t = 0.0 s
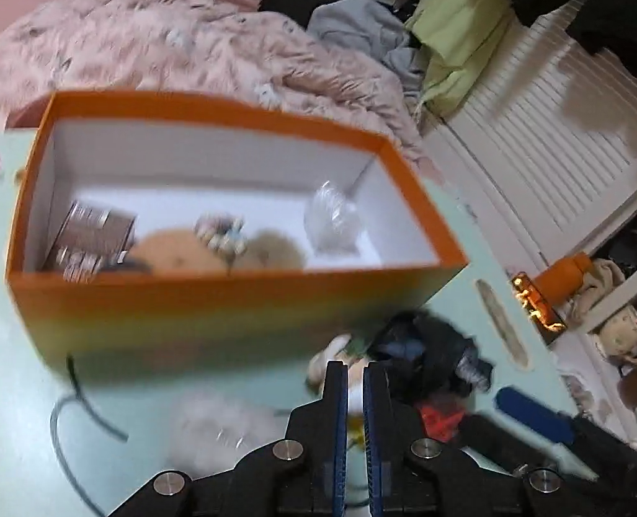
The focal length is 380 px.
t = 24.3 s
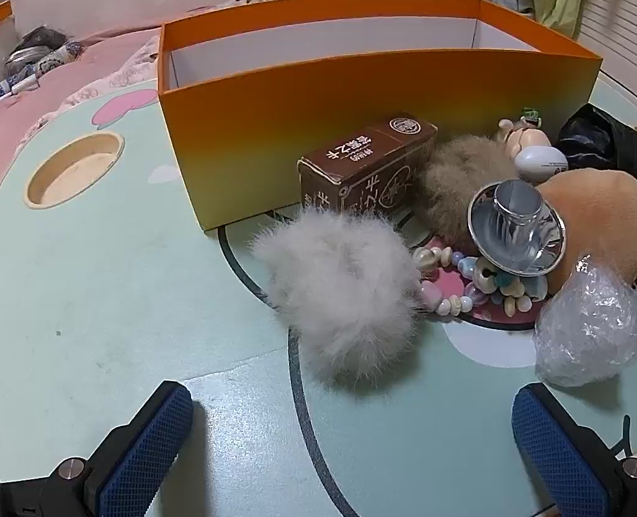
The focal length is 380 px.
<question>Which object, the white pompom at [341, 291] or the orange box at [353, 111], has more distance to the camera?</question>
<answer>Between the orange box at [353, 111] and the white pompom at [341, 291], the one that lies farther from the camera is the orange box.</answer>
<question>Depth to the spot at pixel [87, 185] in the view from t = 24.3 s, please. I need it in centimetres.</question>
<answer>The spot at pixel [87, 185] in the view from t = 24.3 s appears at a camera distance of 20.3 cm.</answer>
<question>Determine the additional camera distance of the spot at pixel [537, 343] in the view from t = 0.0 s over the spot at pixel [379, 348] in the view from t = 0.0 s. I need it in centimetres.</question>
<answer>The distance from the camera to the spot at pixel [537, 343] in the view from t = 0.0 s minus the distance to the spot at pixel [379, 348] in the view from t = 0.0 s comes out to 13.2 cm.</answer>
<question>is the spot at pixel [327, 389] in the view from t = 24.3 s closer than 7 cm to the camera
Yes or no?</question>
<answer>no</answer>
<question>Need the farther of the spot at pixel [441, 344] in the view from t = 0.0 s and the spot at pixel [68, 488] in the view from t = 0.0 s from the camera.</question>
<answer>Of the two, the spot at pixel [441, 344] in the view from t = 0.0 s and the spot at pixel [68, 488] in the view from t = 0.0 s, the farther is the spot at pixel [441, 344] in the view from t = 0.0 s.</answer>
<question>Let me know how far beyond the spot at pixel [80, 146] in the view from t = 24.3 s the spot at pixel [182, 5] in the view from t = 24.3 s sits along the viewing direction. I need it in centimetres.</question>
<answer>The additional distance from the camera to the spot at pixel [182, 5] in the view from t = 24.3 s, beyond the spot at pixel [80, 146] in the view from t = 24.3 s, is 78.2 cm.</answer>
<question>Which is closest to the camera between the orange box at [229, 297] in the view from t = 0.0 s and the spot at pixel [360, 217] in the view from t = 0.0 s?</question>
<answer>Between the orange box at [229, 297] in the view from t = 0.0 s and the spot at pixel [360, 217] in the view from t = 0.0 s, the lens is nearest to the orange box at [229, 297] in the view from t = 0.0 s.</answer>
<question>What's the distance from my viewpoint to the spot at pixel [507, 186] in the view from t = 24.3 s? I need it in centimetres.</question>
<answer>The picture puts the spot at pixel [507, 186] in the view from t = 24.3 s at a depth of 11.3 cm.</answer>
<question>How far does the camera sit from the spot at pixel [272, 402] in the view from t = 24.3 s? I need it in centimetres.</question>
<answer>The range from the camera to the spot at pixel [272, 402] in the view from t = 24.3 s is 11.7 cm.</answer>
